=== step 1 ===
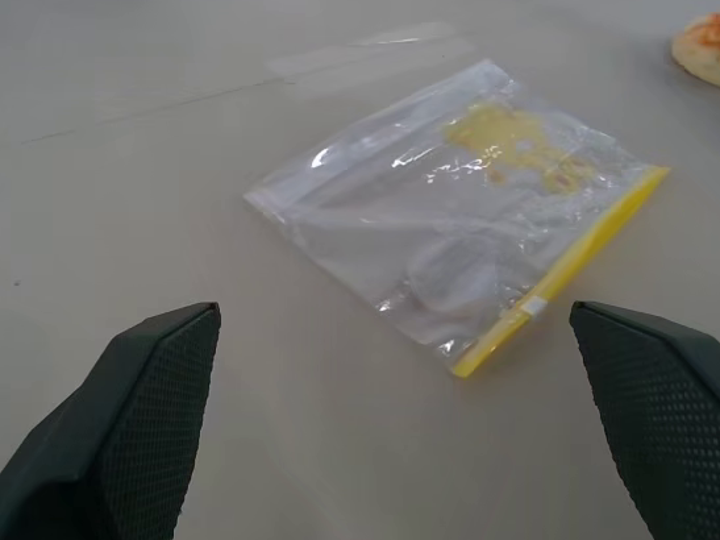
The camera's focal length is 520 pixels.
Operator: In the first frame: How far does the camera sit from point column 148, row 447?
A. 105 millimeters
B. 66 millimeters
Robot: B
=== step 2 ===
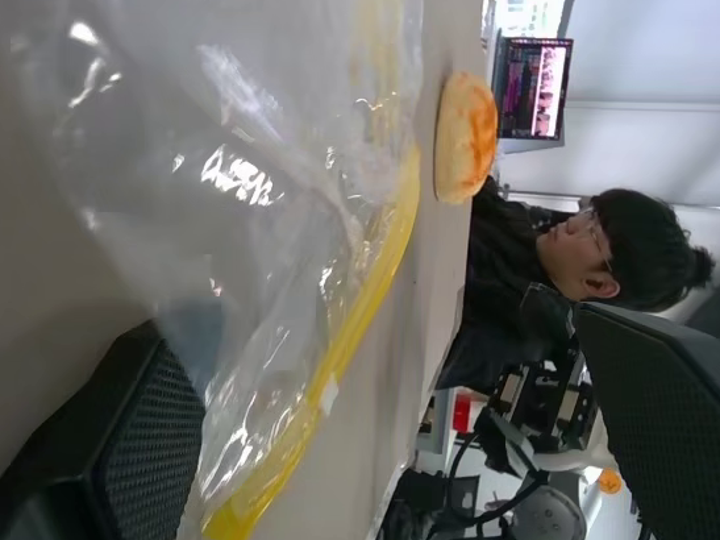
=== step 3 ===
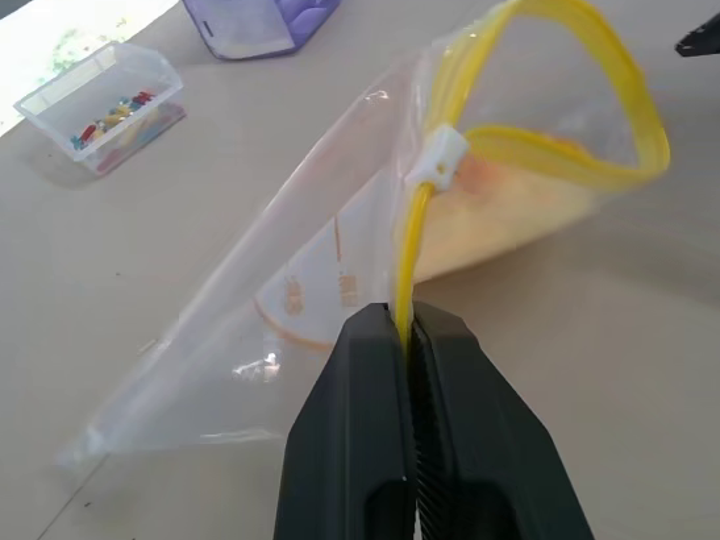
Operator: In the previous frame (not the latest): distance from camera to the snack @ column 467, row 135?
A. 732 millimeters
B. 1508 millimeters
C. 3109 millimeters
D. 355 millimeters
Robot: D
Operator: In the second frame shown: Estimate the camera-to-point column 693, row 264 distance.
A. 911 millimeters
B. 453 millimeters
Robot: A
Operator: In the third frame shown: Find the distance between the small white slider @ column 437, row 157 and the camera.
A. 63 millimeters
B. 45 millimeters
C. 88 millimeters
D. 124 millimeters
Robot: C
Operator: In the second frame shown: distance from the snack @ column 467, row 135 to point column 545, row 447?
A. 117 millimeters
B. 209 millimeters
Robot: B
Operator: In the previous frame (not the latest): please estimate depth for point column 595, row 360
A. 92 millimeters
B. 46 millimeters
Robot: A
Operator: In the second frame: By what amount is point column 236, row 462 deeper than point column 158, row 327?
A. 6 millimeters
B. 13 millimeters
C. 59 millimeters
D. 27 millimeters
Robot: D
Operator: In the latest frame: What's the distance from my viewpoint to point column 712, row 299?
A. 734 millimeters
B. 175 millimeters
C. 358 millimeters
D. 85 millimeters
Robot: B
